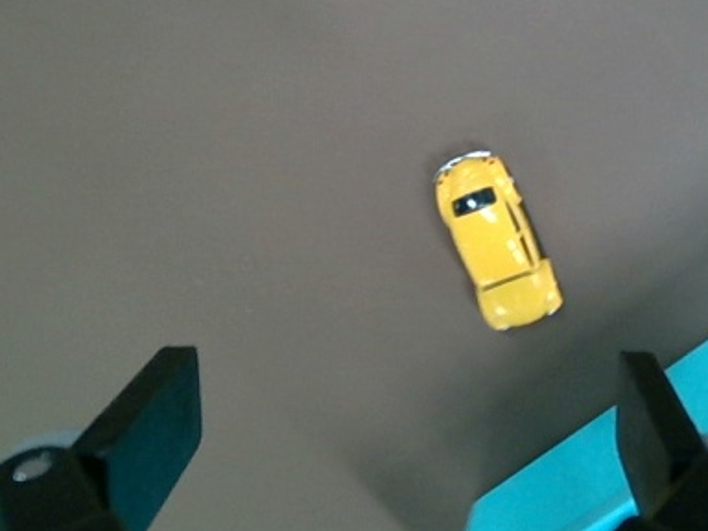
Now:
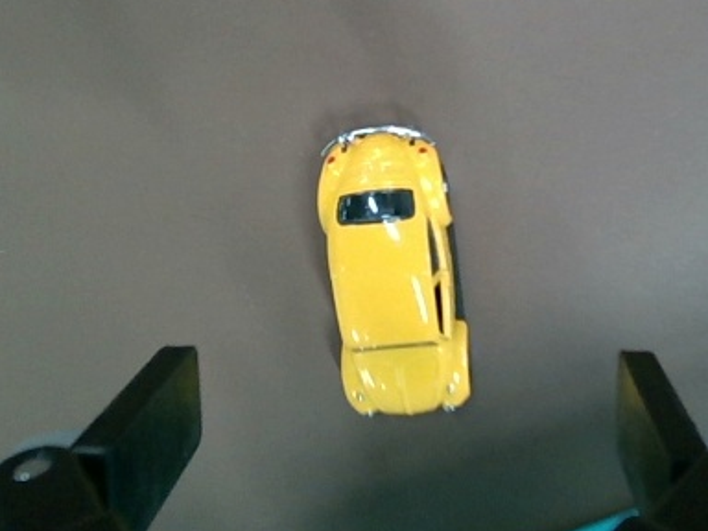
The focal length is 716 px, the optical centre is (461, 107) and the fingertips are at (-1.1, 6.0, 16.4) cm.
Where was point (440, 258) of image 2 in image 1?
[519, 222]
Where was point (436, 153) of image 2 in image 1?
[500, 162]
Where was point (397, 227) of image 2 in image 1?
[489, 211]
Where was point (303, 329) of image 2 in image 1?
[450, 286]
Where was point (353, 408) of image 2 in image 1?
[493, 328]
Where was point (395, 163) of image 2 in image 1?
[478, 174]
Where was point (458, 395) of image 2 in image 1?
[555, 303]
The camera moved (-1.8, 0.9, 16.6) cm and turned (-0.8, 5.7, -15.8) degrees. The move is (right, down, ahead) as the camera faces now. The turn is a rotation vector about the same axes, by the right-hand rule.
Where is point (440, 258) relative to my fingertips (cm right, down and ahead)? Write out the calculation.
In image 1: (519, 222)
Lens distortion: small
Corrected for the turn = (519, 222) rotated by (0.8, -5.7, 15.8) degrees = (416, 213)
Disparity in y = 213 - 258 = -45 px
Pixels from centre = 213 - 107 = 106 px
Depth = (focal length · move down - pixels from centre · move ahead) / disparity = (716 · 0.9 - 106 · 16.6) / (-45) = (644.4 - 1759.6) / (-45) = -1115.2 / (-45) = 24.8 cm
Right of the camera = (x - centre x) · depth / focal length = (440 - 461) · 24.8 / 716 = -0.7 cm
Down from the camera = (y - centre y) · depth / focal length = (258 - 107) · 24.8 / 716 = 5.2 cm
Offset = (right, down, depth) - fingertips = (-0.7, 5.2, 24.8) - (-1.1, 6.0, 16.4) = (0.4, -0.8, 8.4) cm
Between the fingers? no
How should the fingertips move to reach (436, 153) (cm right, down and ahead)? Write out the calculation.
In image 1: (500, 162)
Lens distortion: small
Corrected for the turn = (500, 162) rotated by (0.8, -5.7, 15.8) degrees = (415, 151)
Disparity in x = 415 - 436 = -21 px
Pixels from centre = 415 - 461 = -46 px
Depth = (focal length · move right - pixels from centre · move ahead) / disparity = (716 · (-1.8) - (-46) · 16.6) / (-21) = (-1288.8 - (-763.6)) / (-21) = -525.2 / (-21) = 25.0 cm
Right of the camera = (x - centre x) · depth / focal length = (436 - 461) · 25.0 / 716 = -0.9 cm
Down from the camera = (y - centre y) · depth / focal length = (153 - 107) · 25.0 / 716 = 1.6 cm
Offset = (right, down, depth) - fingertips = (-0.9, 1.6, 25.0) - (-1.1, 6.0, 16.4) = (0.2, -4.4, 8.6) cm
Between the fingers? no
